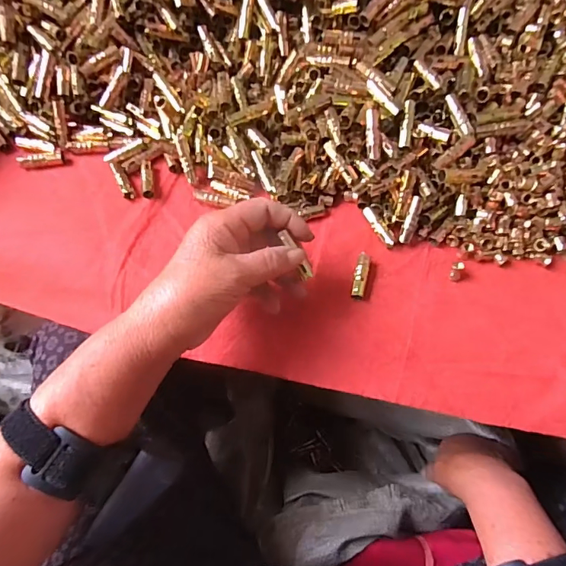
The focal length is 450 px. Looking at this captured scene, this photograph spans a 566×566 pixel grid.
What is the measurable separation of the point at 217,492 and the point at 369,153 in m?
0.36

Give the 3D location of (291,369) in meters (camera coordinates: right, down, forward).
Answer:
(0.007, 0.070, 0.352)

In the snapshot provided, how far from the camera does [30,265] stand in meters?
0.40

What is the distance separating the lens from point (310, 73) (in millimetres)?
415

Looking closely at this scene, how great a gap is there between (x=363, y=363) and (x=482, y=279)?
12.6cm

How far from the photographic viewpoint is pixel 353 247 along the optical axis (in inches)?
15.22

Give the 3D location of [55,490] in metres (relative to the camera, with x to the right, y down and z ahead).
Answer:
(-0.134, 0.124, 0.261)

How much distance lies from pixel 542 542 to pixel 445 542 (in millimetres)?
161

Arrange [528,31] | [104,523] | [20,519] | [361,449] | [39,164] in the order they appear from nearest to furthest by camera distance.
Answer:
1. [20,519]
2. [104,523]
3. [528,31]
4. [39,164]
5. [361,449]

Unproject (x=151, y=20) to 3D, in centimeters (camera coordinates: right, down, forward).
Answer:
(-12.2, -24.4, 44.3)

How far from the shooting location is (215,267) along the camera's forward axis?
0.28 meters

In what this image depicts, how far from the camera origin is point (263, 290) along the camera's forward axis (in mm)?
326

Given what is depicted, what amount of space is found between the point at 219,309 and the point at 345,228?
159 millimetres

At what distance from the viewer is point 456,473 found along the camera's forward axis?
1.330ft

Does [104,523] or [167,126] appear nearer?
[104,523]

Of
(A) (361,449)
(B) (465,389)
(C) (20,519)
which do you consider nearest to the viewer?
(C) (20,519)

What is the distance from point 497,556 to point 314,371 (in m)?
0.21

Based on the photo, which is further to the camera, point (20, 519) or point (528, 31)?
point (528, 31)

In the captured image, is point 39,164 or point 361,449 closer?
point 39,164

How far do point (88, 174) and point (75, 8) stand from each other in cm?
16.0

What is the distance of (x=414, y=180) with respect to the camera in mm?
373

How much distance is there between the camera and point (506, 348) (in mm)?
338

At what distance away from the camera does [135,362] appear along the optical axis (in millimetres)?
276
